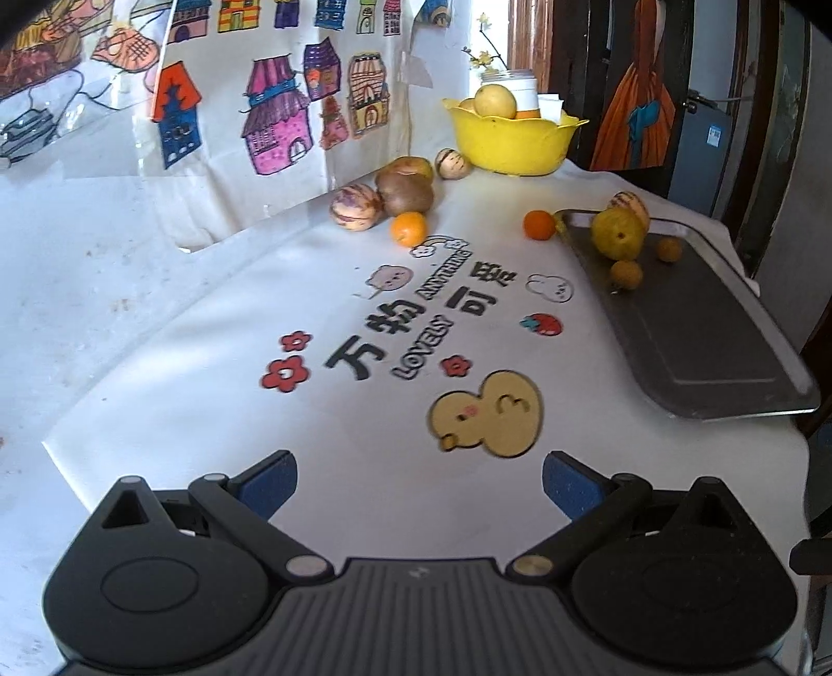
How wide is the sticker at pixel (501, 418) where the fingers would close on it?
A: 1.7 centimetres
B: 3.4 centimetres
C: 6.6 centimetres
C

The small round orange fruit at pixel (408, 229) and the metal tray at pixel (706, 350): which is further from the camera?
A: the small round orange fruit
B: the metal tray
A

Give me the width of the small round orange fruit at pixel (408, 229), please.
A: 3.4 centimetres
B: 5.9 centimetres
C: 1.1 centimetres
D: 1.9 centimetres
A

